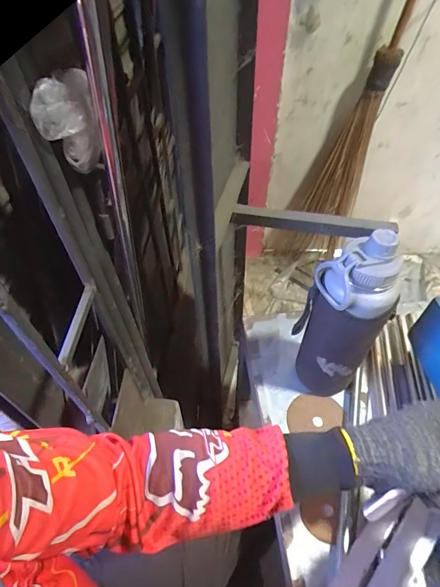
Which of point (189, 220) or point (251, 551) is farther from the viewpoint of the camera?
point (251, 551)

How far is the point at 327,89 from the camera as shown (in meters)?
1.031

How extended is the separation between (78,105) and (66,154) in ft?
0.157

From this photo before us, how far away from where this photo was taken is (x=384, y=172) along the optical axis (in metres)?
1.191

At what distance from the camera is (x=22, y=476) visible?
9.81 inches

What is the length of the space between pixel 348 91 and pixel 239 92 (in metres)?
0.607

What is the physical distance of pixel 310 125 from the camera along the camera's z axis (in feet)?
3.590

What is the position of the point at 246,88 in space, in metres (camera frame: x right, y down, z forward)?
(0.045, -0.352, 0.595)

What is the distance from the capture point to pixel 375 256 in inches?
15.18

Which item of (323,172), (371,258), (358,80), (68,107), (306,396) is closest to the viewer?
(68,107)

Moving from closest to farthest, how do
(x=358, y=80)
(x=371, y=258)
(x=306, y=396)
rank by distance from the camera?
(x=371, y=258), (x=306, y=396), (x=358, y=80)

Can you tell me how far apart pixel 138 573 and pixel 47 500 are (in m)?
0.270

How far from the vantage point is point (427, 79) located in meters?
0.997

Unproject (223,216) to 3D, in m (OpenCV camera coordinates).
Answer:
(0.005, -0.134, 0.603)

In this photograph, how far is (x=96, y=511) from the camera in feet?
0.930

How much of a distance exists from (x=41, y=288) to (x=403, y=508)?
0.603 m

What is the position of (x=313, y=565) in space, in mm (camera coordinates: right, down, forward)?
(118, 342, 436)

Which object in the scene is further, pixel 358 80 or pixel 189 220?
pixel 358 80

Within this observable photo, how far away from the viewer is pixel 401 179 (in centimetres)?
122.0

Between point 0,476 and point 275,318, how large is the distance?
50.9cm

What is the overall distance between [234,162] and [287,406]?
0.474 metres

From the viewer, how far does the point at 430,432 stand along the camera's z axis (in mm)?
326

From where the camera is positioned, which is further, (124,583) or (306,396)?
(306,396)
